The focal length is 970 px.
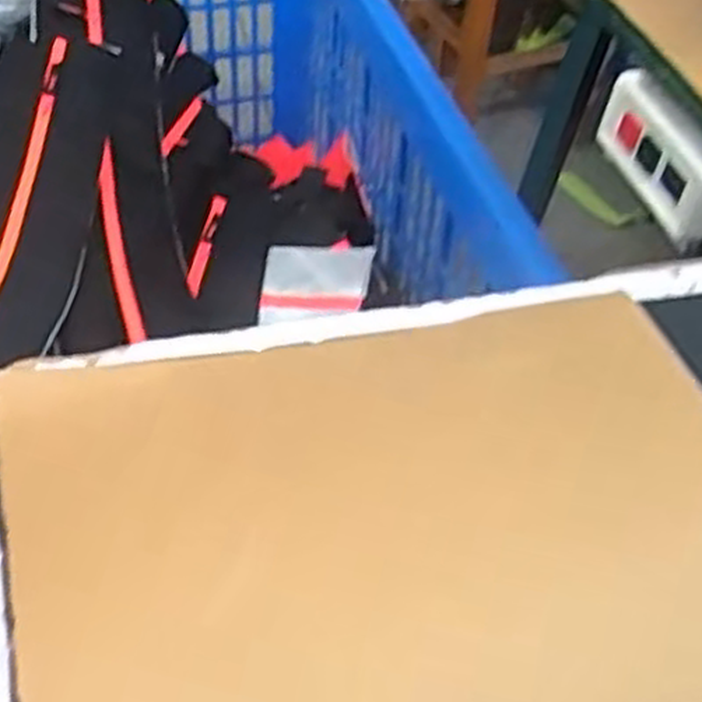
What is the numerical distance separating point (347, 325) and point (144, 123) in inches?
22.84

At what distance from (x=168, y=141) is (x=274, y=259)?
176 millimetres

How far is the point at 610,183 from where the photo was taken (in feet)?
4.886

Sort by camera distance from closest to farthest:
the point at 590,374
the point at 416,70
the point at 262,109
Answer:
the point at 590,374 < the point at 416,70 < the point at 262,109

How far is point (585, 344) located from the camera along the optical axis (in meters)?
0.400

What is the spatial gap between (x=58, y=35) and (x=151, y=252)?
0.250 meters

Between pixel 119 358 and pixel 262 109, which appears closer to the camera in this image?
pixel 119 358

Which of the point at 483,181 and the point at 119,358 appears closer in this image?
the point at 119,358

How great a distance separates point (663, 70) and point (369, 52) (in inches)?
17.32

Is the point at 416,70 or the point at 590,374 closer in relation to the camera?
the point at 590,374

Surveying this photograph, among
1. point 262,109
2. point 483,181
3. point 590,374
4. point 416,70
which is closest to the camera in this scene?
point 590,374

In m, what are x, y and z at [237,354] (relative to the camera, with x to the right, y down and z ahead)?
(-0.048, 0.001, 0.407)

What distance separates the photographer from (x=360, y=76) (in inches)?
39.85

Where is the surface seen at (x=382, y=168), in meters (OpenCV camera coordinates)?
(0.032, -0.193, 1.017)

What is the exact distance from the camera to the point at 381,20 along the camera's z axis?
92.4 cm

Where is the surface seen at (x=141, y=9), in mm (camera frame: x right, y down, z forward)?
(-221, -362, 990)

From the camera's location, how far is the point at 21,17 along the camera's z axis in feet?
3.122

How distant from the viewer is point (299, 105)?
3.949 feet

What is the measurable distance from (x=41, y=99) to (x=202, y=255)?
0.689 feet

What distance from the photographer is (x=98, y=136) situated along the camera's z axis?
2.927 feet

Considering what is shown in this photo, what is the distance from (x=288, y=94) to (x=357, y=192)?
21.7 cm

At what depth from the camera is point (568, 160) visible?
1518mm

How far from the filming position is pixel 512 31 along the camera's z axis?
154.3cm
